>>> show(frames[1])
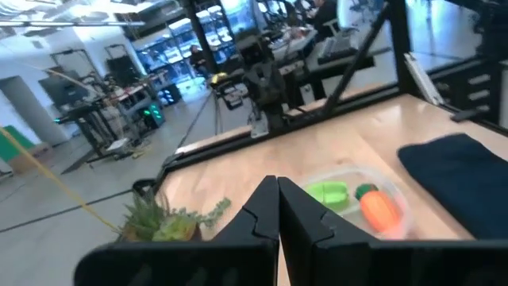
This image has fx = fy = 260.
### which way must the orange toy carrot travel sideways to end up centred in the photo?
left

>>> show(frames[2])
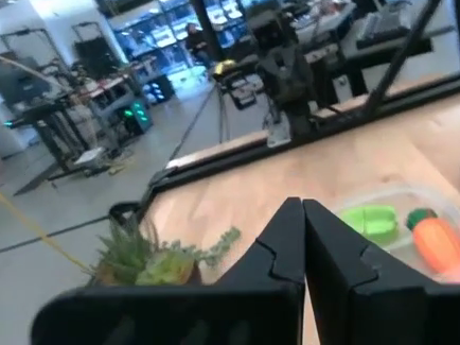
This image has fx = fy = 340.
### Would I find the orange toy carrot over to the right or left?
right

